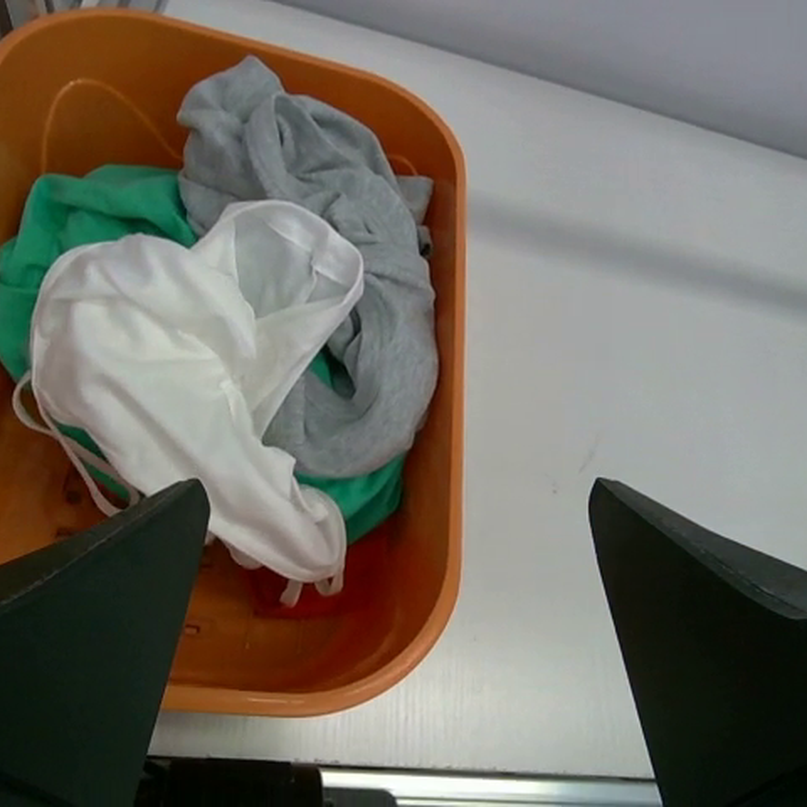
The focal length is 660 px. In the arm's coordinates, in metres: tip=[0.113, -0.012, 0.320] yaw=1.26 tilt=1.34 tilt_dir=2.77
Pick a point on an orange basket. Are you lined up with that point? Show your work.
Orange basket: pixel (448, 454)
Where the gripper would land if lowered straight down: (286, 641)
Offset right in the image ~ 0.063 m
Offset up in the image ~ 0.077 m
Image right, in the arm's axes = (cos(yaw), sin(yaw)) = (cos(1.26), sin(1.26)) = (0.306, 0.952)
Image up, in the arm's axes = (-sin(yaw), cos(yaw)) = (-0.952, 0.306)
Move = offset right * image right + offset up * image up = 0.063 * (0.306, 0.952) + 0.077 * (-0.952, 0.306) = (-0.054, 0.084) m
New position = tip + move = (0.113, -0.012) + (-0.054, 0.084) = (0.059, 0.072) m
Length of the move = sqrt((-0.054)**2 + 0.084**2) = 0.100 m
Lined up (within 0.02 m)? 0.100 >= 0.02, so no
